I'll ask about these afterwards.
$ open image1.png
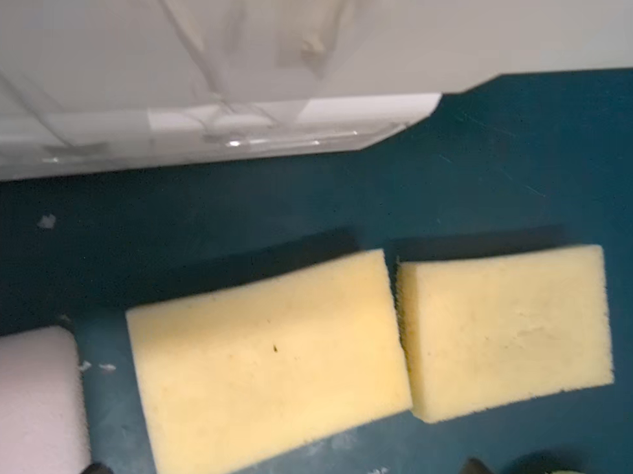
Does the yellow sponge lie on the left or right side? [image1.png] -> right
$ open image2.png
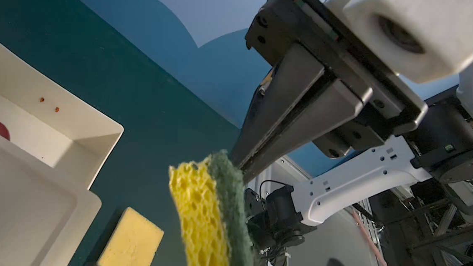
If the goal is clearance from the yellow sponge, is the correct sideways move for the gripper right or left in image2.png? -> right
